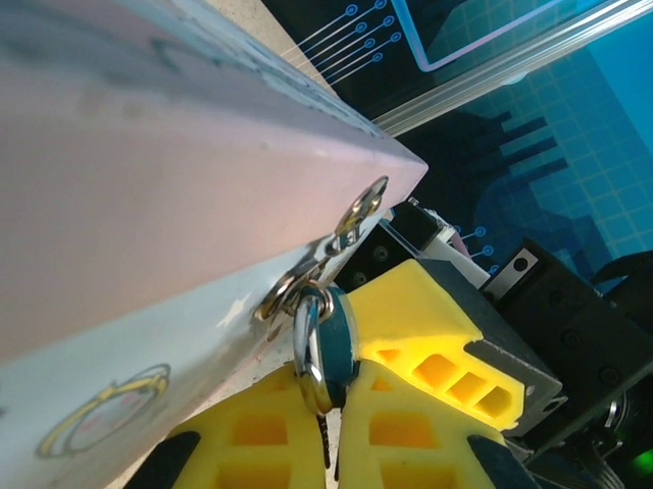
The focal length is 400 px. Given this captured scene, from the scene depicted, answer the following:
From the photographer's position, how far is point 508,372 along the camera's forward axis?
0.108 metres

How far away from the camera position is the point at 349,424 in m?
0.065

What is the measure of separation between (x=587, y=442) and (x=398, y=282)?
134 millimetres

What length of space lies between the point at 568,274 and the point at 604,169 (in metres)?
0.634

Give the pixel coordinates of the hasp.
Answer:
(347, 229)

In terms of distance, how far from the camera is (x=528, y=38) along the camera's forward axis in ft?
2.295

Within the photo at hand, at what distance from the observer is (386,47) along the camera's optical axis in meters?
0.642

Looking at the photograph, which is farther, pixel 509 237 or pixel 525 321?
pixel 509 237

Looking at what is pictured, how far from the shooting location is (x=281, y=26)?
52.2 centimetres

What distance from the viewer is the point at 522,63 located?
71.2 cm

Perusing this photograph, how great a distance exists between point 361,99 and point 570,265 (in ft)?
1.519

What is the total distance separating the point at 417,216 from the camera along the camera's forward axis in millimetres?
206

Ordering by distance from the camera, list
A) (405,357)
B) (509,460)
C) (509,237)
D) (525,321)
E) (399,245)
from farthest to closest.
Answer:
(509,237), (399,245), (525,321), (405,357), (509,460)

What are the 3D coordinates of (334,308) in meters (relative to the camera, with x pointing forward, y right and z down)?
(0.090, 0.002, 0.015)

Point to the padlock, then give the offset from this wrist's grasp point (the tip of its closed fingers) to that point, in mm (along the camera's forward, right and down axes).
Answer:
(333,346), offset (-6, 0, -12)

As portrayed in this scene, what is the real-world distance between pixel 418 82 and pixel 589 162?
325mm

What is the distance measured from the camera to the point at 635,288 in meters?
0.185

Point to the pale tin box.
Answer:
[153, 173]

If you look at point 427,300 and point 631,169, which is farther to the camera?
point 631,169

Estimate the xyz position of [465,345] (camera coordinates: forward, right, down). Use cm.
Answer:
(10.4, 3.7, 2.7)
